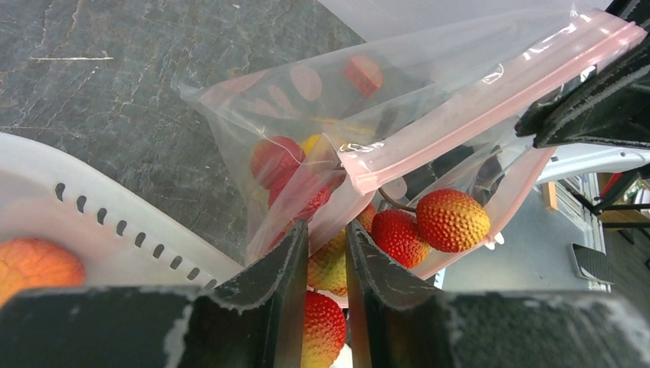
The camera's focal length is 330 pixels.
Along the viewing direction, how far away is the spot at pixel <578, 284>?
26.0 inches
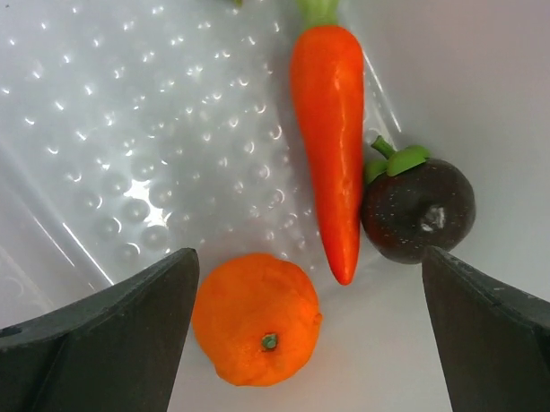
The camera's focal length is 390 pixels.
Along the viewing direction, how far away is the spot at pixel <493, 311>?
3.3 inches
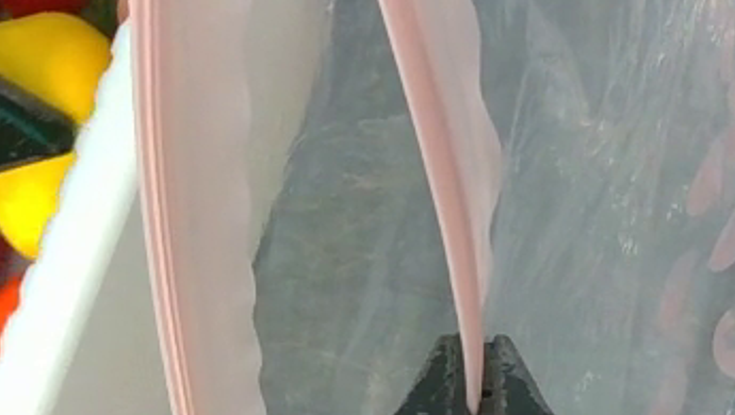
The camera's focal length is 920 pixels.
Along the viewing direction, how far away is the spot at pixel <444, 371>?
4.8 inches
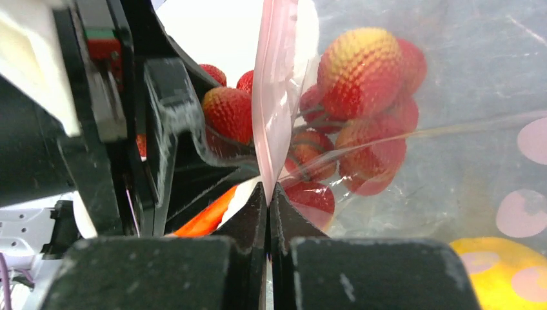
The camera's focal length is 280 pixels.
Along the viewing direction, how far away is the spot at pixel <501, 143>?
10.4 inches
